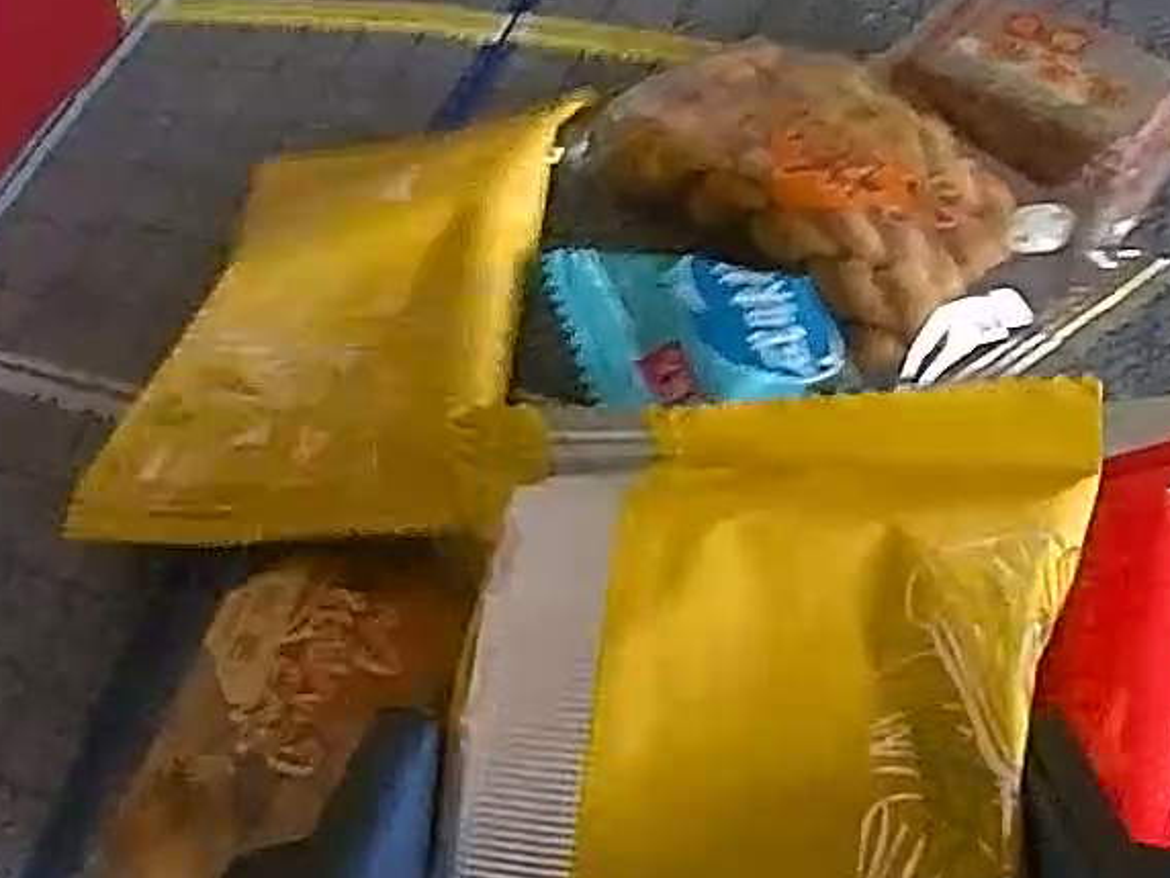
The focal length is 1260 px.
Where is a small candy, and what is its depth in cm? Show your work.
Location: (653, 328)
Edge pixels: (561, 327), (839, 327)
Size in pixels = 839 - 561 = 278 px
Real size ≈ 4.0 cm
Distance = focal length · real size / size in pixels = 1260 · 4.0 / 278 = 18.1 cm
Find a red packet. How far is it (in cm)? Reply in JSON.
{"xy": [1130, 633], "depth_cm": 13.6}
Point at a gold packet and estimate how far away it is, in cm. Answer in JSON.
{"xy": [334, 393], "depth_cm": 17.2}
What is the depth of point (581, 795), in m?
0.103
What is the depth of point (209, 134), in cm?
25.3
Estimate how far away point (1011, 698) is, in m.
0.105
